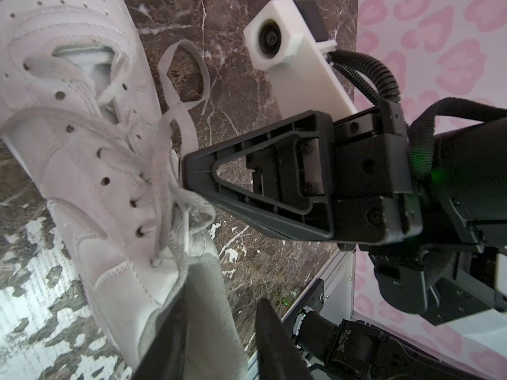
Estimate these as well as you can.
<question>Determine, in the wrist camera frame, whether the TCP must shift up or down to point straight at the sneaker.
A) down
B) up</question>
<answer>B</answer>
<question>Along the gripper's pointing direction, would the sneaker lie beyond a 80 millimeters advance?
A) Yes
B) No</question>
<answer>B</answer>
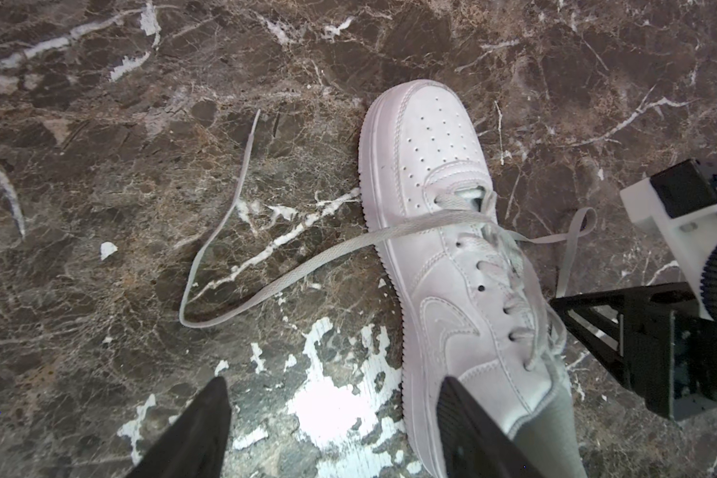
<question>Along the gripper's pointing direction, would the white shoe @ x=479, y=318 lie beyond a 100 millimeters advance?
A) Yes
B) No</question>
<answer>B</answer>
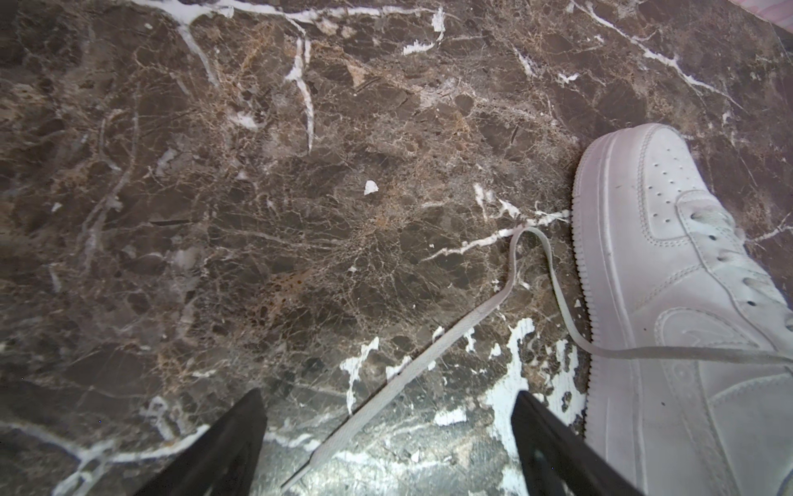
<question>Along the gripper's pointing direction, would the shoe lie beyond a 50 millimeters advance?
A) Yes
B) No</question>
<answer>B</answer>
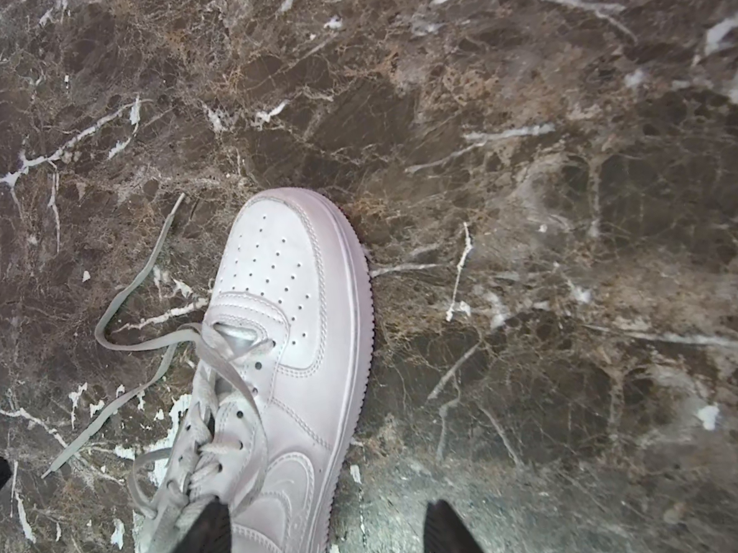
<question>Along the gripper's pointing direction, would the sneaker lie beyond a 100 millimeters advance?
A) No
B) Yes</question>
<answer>B</answer>
